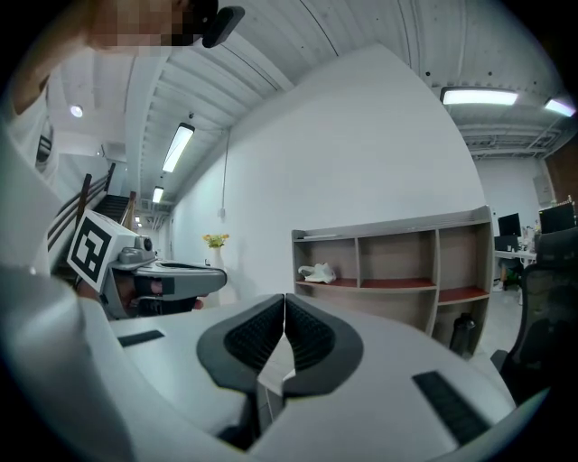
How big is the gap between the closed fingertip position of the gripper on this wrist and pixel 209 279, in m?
0.097

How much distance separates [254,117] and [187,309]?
1.822 meters

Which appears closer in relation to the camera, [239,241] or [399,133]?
[399,133]

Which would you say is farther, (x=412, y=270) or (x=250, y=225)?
(x=250, y=225)

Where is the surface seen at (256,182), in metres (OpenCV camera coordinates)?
(-0.267, -0.404, 1.134)

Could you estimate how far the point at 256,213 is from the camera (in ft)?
3.640

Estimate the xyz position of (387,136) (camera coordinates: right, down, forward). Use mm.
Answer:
(530, -491, 545)

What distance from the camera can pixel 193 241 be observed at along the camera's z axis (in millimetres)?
2077

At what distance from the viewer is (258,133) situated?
1.194 meters

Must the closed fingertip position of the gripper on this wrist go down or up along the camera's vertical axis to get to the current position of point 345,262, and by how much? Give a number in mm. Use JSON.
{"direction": "down", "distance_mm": 117}

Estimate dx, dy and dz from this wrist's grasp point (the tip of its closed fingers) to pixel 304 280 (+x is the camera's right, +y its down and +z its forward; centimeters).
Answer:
(9.5, 21.1, 57.1)

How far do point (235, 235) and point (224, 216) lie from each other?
0.324 metres

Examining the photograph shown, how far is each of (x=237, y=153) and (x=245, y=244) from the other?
40.76 inches

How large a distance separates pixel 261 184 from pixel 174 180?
3.265 meters

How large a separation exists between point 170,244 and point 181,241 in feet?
5.678

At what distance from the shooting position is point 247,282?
3.684ft

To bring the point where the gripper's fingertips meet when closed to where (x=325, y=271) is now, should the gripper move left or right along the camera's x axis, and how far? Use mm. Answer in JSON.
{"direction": "right", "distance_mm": 182}

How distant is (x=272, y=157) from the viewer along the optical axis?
3.425 feet

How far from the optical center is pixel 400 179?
20.51 inches

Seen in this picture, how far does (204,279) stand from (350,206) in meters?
0.701

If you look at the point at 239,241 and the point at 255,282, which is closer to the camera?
the point at 255,282

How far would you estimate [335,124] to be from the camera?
72.6cm

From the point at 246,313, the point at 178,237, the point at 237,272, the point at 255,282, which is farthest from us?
the point at 178,237

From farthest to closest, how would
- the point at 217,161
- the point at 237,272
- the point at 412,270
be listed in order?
the point at 217,161
the point at 237,272
the point at 412,270

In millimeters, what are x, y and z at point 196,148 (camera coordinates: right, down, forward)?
(-1590, -1410, 1914)

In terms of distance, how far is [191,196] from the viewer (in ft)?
7.702

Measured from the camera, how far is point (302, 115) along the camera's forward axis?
890 millimetres
